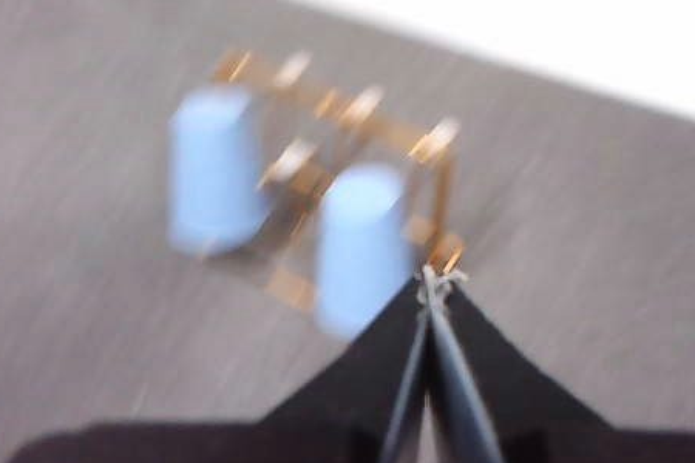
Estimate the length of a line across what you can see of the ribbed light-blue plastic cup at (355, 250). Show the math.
Physical size ≈ 7.6 cm
Edge pixels: (317, 250), (413, 250)
Apparent size = 413 − 317 = 96 px
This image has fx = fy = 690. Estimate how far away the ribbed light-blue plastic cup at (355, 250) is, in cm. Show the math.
Distance from the camera = focal length × physical size / apparent size = 690 × 7.6 / 96 = 54.6 cm
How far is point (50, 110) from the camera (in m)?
0.776
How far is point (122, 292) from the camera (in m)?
0.612
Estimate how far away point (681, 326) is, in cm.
63.6
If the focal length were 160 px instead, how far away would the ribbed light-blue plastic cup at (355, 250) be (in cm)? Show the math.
Distance from the camera = focal length × physical size / apparent size = 160 × 7.6 / 96 = 12.7 cm
